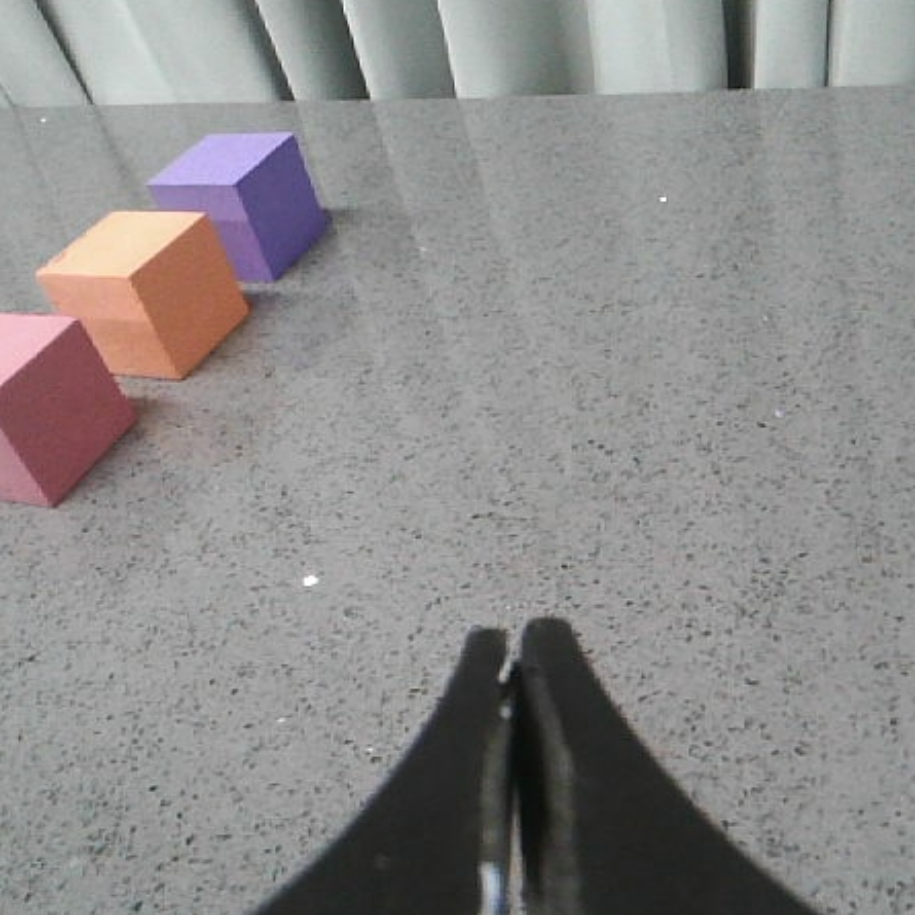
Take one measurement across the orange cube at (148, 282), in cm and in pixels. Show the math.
True span ≈ 8.6 cm
Opposite edges: (98, 221), (206, 354)
Span in pixels = √((206 - 98)² + (354 - 221)²) = 171 px
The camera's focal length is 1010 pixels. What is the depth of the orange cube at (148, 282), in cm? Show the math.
Depth = focal length · true span / span in pixels = 1010 · 8.6 / 171 = 50.8 cm
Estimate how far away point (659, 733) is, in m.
0.296
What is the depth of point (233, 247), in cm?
55.4
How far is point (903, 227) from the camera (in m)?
0.474
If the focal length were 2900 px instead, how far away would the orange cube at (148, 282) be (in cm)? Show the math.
Depth = focal length · true span / span in pixels = 2900 · 8.6 / 171 = 145.8 cm
